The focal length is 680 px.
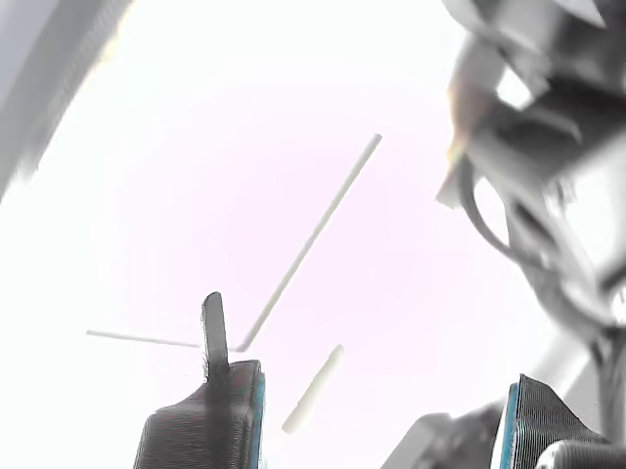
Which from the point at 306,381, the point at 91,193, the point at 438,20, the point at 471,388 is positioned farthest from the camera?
the point at 471,388

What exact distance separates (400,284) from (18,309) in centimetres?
17.4

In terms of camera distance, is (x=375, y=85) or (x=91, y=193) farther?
(x=375, y=85)

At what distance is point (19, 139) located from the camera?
0.150 m

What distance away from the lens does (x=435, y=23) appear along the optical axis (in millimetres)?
222

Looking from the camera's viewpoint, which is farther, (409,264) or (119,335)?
(409,264)

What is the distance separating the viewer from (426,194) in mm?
274

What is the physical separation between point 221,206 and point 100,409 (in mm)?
85

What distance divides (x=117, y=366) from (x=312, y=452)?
14.7cm

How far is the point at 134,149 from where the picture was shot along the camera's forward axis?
0.583ft

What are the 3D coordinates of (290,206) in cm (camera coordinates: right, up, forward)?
(-1.1, 1.5, 23.0)

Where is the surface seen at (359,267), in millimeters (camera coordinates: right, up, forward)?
(14, -7, 273)

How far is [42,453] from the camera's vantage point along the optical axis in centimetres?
20.5

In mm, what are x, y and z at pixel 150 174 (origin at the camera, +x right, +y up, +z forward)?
(-49, 22, 186)

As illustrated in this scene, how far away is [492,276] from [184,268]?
0.194 metres

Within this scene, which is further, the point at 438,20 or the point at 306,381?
the point at 306,381

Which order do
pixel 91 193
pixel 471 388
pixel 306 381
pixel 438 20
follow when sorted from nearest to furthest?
pixel 91 193 → pixel 438 20 → pixel 306 381 → pixel 471 388

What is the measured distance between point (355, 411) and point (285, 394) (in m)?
0.064

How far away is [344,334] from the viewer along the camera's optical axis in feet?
0.964

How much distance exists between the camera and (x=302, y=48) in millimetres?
194

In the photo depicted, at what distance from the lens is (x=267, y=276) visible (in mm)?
242

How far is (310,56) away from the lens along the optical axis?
0.198m

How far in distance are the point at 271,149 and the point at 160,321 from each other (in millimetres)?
69
